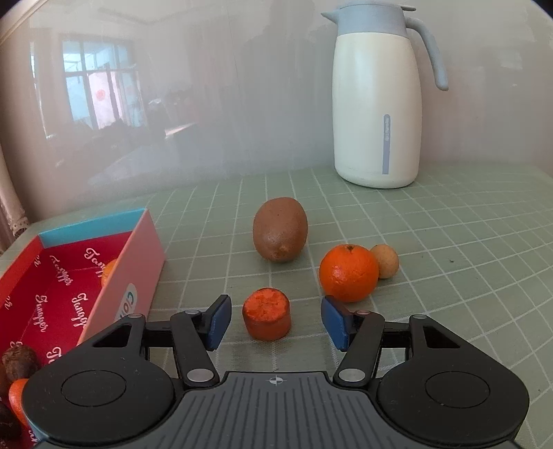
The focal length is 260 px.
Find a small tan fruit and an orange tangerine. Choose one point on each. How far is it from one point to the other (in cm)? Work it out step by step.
Small tan fruit: pixel (385, 261), depth ≈ 17.4 cm
Orange tangerine: pixel (348, 273), depth ≈ 15.5 cm
Difference in the image plane ≈ 3.4 cm
Depth difference = 17.4 - 15.5 = 1.9 cm
Straight-line distance = sqrt(difference in the image plane^2 + depth difference^2) = sqrt(3.4^2 + 1.9^2) = 3.9 cm
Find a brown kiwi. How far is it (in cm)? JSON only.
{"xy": [280, 234], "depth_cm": 19.5}
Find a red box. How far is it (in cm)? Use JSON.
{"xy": [69, 297], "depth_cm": 19.3}
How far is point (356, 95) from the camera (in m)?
0.264
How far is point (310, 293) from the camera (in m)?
0.186
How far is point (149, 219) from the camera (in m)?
0.208
